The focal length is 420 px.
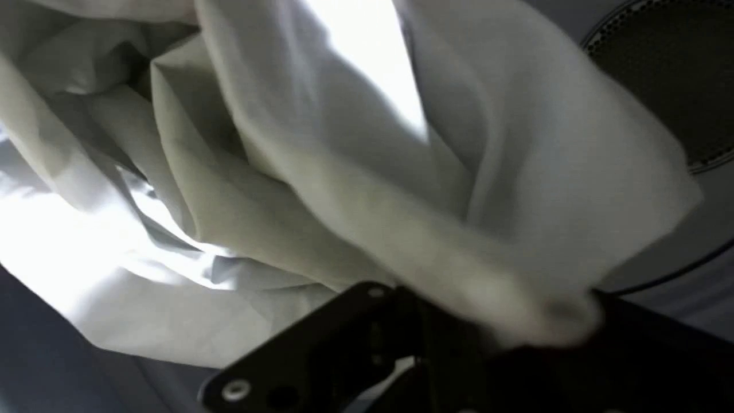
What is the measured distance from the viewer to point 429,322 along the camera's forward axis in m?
0.100

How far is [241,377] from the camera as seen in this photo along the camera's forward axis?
0.286 feet

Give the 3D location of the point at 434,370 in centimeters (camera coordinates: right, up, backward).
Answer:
(1.3, -3.1, -8.1)

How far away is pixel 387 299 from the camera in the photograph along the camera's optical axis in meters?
0.116

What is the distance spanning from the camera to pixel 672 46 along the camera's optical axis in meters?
0.471

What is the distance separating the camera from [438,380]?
0.254 ft

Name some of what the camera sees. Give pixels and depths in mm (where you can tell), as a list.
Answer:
- round perforated panel [671,74]: 478 mm
- pale grey cloth [367,189]

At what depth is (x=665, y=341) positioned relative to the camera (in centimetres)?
9.8

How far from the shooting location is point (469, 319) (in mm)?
102

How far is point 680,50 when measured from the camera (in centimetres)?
46.8
